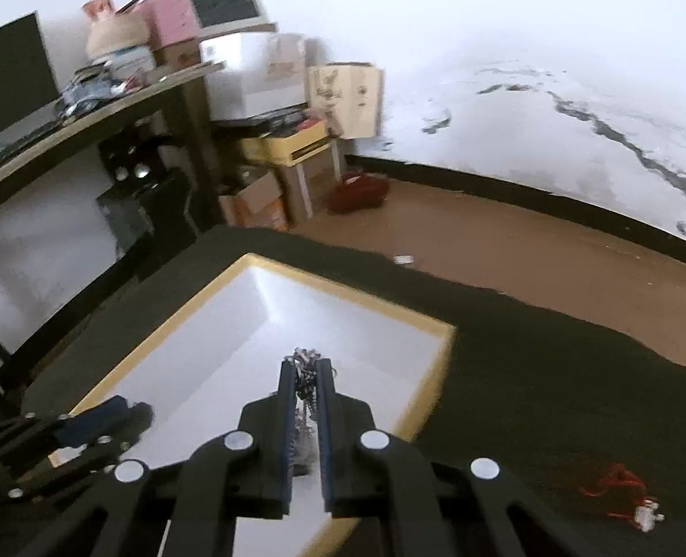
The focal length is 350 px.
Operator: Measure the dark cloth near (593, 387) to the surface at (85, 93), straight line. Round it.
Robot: 135 cm
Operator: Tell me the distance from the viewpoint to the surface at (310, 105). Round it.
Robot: 155 cm
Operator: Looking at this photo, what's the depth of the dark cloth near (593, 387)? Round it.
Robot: 32 cm
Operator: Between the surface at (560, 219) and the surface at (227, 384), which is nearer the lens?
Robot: the surface at (227, 384)
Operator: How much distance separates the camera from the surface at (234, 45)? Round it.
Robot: 103 cm
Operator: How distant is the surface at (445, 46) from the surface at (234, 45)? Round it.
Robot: 83 cm
